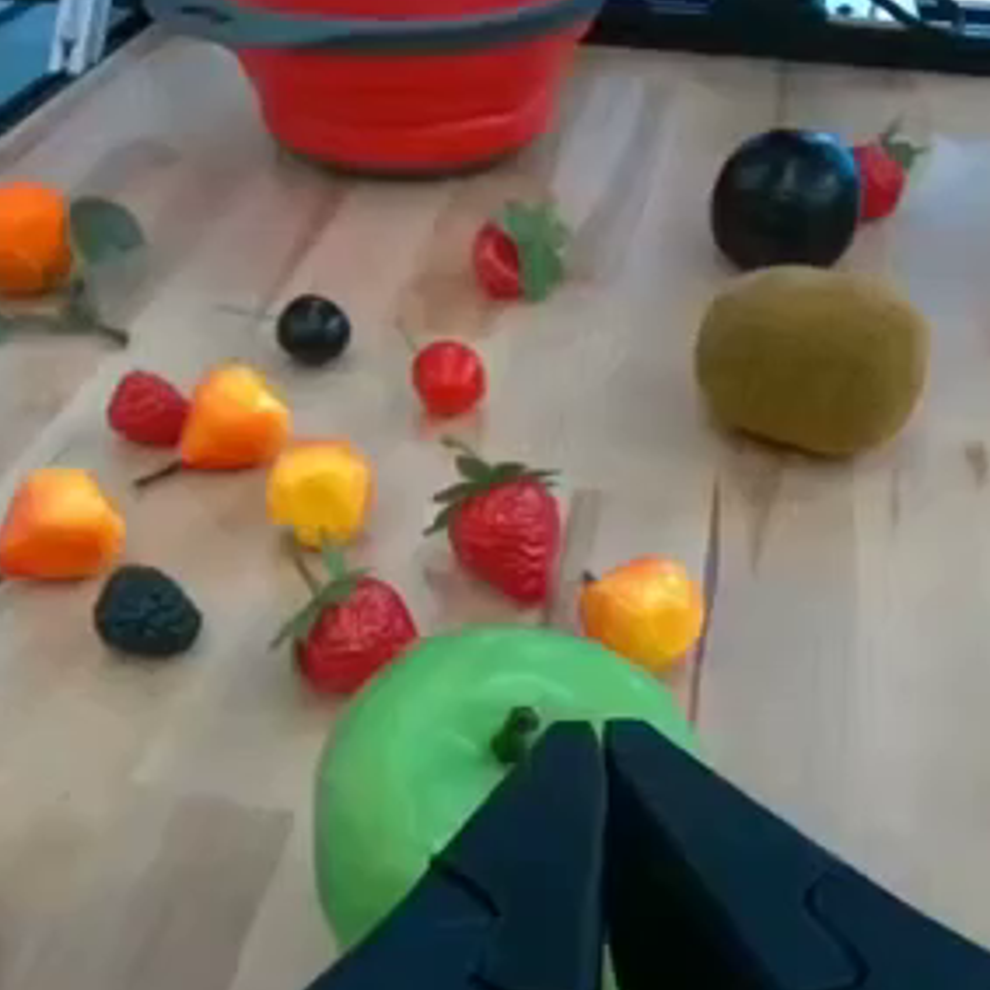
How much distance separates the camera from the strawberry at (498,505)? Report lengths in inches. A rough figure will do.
approx. 12 inches
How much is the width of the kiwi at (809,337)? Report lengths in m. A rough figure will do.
approx. 0.07 meters
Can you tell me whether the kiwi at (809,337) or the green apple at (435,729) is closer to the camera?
the green apple
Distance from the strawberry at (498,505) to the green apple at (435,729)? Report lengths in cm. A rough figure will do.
approx. 12 centimeters
